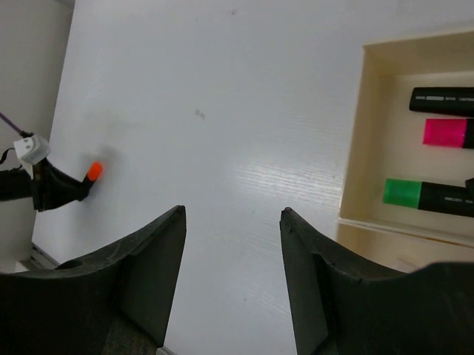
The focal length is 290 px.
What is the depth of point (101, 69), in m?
0.666
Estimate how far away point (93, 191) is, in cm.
63.4
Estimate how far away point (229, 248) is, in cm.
41.7
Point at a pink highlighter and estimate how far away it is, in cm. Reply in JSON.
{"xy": [445, 132], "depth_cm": 26.9}
